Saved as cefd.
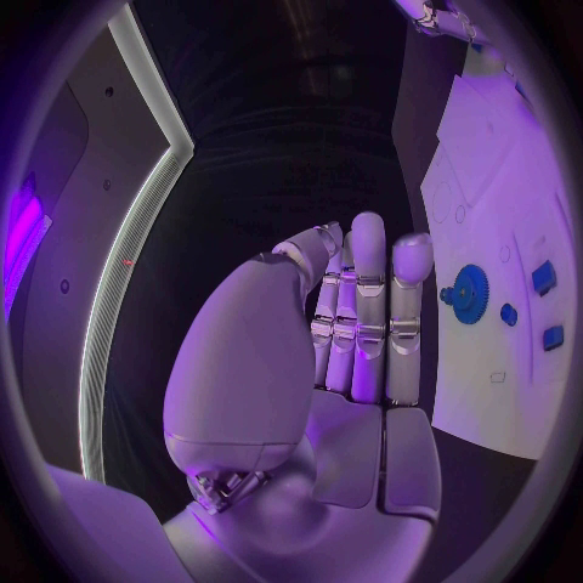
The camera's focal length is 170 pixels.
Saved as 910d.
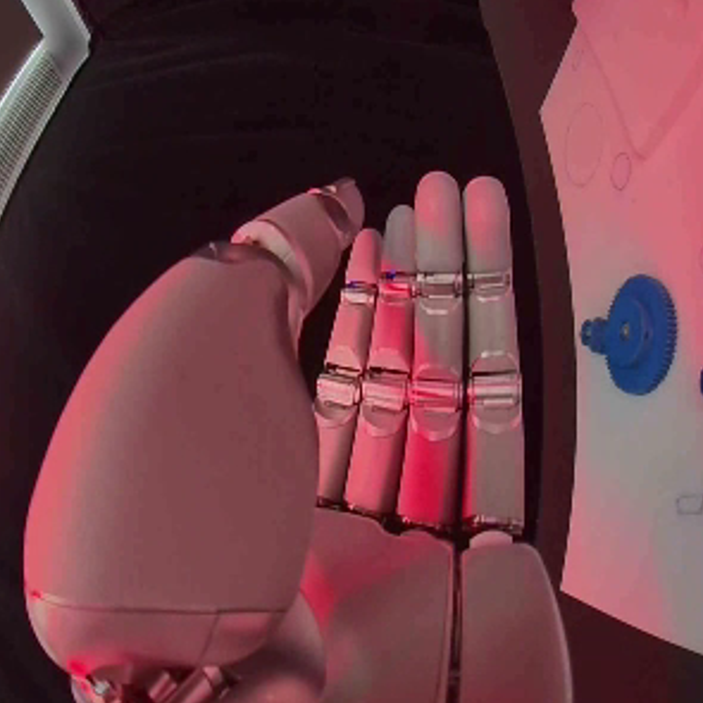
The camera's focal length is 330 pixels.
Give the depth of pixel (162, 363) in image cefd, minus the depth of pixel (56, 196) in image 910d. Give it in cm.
-9.4

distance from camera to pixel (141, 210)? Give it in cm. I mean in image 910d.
69.2

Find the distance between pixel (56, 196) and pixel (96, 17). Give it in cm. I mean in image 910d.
107.2

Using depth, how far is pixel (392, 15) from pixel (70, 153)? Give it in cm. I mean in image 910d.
124.3

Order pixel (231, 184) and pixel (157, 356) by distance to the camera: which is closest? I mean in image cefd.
pixel (157, 356)

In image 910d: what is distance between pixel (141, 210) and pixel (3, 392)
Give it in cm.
60.0

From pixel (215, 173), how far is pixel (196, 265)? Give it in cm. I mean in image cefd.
68.1

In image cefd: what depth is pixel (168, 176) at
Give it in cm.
109.1

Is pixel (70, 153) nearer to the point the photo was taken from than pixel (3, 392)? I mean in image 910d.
Nope

